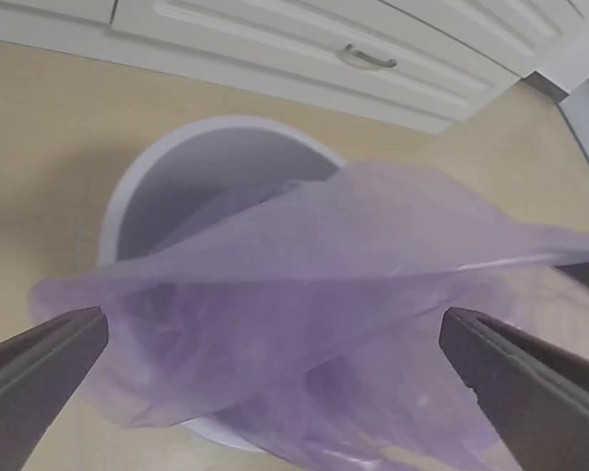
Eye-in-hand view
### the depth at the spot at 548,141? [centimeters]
Roughly 149.2 cm from the viewpoint.

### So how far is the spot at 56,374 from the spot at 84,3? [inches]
roughly 18.9 in

